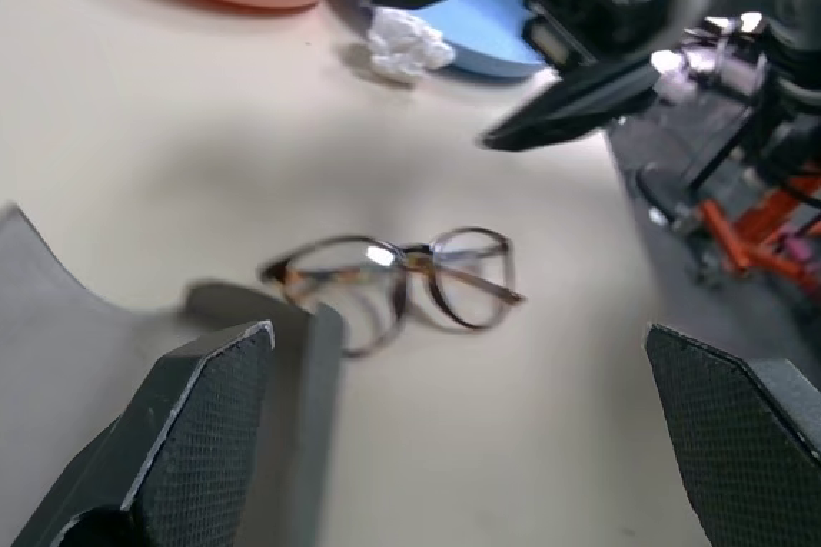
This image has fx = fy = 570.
width across the crumpled white scrap (millimetres): 60
